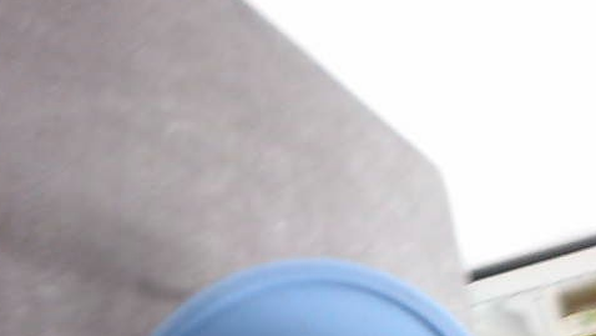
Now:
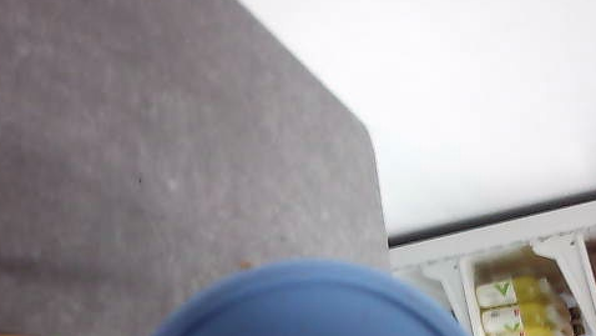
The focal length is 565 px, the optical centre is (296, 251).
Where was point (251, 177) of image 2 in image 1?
[341, 217]
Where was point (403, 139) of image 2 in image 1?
[476, 175]
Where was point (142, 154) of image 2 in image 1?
[256, 202]
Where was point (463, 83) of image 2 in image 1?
[532, 120]
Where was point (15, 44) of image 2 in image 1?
[166, 123]
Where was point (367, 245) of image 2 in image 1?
[446, 276]
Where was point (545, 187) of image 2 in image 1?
out of view
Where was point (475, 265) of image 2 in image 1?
[559, 295]
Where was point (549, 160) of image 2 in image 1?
out of view
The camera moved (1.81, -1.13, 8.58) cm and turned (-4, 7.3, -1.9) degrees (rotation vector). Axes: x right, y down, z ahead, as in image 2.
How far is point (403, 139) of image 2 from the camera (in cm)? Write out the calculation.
In image 1: (476, 175)
Lens distortion: small
Without the rotation = (476, 175) rotated by (4, -7.3, 1.9) degrees = (404, 142)
Disparity in y = 142 − 139 = 3 px, too small to triangulate
Estimated depth ≈ 111.4 cm
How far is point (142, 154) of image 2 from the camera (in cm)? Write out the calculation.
In image 1: (256, 202)
Lens distortion: small
Without the rotation = (256, 202) rotated by (4, -7.3, 1.9) degrees = (184, 158)
Disparity in x = 184 − 142 = 42 px
Pixels from centre = 184 − 296 = -112 px
Depth = (focal length × move right − pixels from centre × move ahead) / disparity = (565 × 1.81 − (-112) × 8.58) / 42 = (1022.65 − (-960.96)) / 42 = 1983.61 / 42 = 47.2 cm
